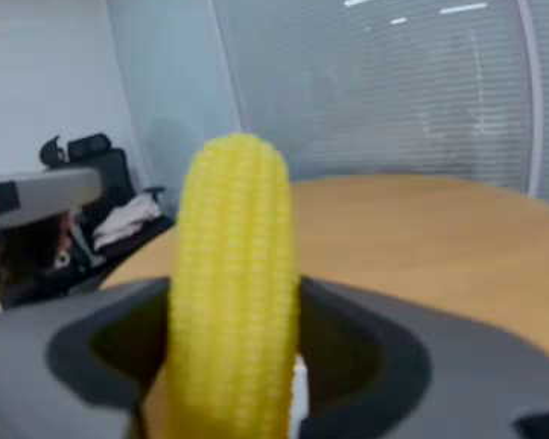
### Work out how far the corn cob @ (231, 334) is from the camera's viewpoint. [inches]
Roughly 3.3 inches.

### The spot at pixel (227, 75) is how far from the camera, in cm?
Roughly 86.7 centimetres.

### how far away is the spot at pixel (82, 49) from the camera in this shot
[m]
Roughly 1.074 metres.

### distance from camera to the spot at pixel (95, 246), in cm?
Roughly 118.5 centimetres.

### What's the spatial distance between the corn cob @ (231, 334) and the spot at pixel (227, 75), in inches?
Roughly 41.5 inches.

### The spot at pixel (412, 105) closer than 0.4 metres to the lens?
No.

